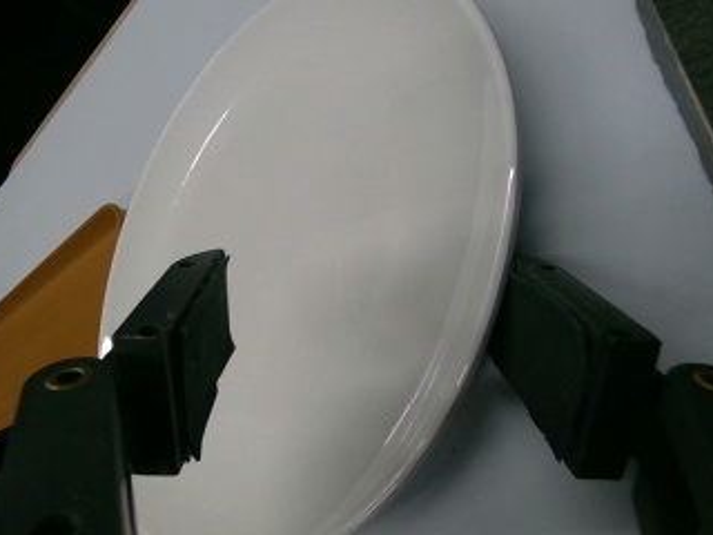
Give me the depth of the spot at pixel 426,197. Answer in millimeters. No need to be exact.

It's 115 millimetres away.

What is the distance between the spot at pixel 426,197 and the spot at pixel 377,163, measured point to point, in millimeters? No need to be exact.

They're about 28 millimetres apart.

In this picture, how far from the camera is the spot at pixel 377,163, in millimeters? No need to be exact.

That's 138 millimetres.

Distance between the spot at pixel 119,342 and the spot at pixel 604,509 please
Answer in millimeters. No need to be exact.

It comes to 86 millimetres.

